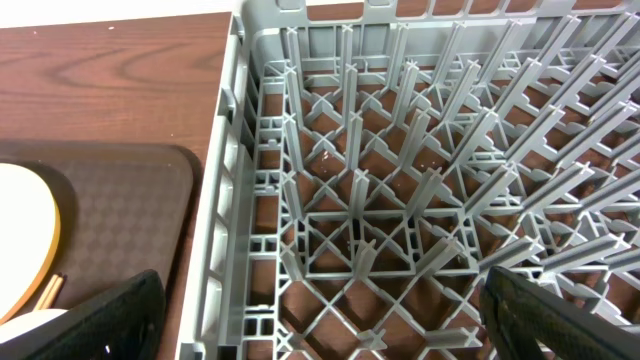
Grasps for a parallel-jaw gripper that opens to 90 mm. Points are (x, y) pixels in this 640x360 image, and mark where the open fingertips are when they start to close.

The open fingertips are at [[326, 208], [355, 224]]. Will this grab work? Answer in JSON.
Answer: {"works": false, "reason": "misses"}

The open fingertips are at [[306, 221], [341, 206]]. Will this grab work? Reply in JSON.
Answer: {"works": false, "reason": "misses"}

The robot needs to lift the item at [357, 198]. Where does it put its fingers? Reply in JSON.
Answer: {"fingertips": [[335, 196], [380, 189]]}

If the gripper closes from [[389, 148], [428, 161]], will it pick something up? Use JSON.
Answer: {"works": false, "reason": "misses"}

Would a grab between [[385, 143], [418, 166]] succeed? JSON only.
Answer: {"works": false, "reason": "misses"}

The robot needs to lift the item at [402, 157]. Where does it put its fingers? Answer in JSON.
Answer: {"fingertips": [[395, 132], [433, 143]]}

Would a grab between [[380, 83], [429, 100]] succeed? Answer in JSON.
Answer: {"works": true}

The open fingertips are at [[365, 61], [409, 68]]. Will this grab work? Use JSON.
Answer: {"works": false, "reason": "misses"}

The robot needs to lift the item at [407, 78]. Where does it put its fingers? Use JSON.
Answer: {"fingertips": [[388, 89], [423, 96]]}

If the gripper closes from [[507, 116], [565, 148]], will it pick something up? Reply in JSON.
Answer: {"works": true}

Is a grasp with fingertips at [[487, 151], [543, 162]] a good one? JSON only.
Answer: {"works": false, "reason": "misses"}

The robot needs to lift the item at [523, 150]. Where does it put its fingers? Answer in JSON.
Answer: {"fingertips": [[516, 121], [554, 143]]}

